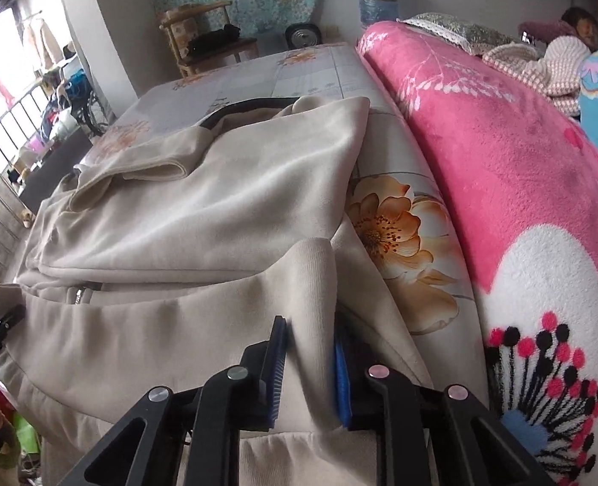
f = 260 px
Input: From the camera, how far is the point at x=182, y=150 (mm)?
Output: Around 226mm.
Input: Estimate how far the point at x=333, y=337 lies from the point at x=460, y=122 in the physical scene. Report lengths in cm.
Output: That's roughly 23.0cm.
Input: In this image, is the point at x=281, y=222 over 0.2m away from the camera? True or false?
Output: false
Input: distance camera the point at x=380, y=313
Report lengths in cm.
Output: Estimated at 11.3cm.
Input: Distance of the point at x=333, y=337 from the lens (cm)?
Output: The depth is 9.7cm.
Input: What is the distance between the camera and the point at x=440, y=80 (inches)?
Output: The point at x=440, y=80 sits about 9.8in away.
